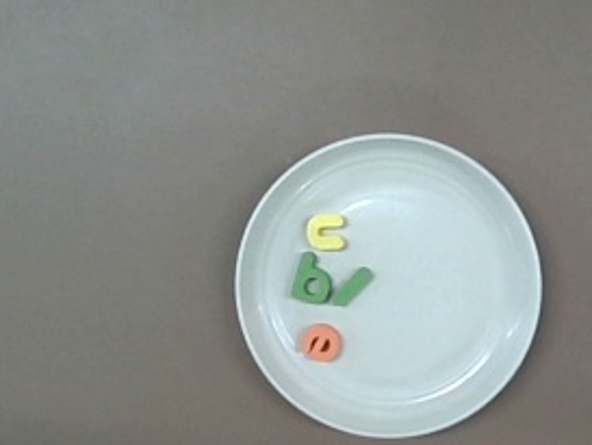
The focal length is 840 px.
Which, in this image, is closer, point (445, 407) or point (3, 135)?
point (445, 407)

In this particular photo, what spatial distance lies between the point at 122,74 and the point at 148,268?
0.127m

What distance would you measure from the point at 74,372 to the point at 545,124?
1.196ft

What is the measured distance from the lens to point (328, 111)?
572mm

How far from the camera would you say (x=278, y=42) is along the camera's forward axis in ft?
1.889

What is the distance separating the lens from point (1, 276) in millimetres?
613

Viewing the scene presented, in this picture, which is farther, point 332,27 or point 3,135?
point 3,135

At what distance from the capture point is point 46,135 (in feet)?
1.980

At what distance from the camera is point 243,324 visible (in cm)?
56.5

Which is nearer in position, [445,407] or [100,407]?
[445,407]

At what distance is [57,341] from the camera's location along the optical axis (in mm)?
609

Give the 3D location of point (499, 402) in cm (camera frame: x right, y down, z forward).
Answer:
(14.0, 12.3, 55.9)

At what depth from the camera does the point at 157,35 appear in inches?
23.19

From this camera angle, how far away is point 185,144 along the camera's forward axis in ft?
1.931

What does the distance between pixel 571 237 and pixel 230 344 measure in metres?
0.244

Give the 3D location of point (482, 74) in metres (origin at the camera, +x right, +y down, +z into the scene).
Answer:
(0.122, -0.096, 0.555)

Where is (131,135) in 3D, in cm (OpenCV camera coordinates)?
(-10.7, -5.5, 59.4)

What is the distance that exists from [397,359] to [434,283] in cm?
5.8

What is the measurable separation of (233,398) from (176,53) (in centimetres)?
23.3

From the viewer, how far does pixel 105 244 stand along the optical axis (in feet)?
1.970

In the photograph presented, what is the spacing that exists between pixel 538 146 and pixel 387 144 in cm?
10.1
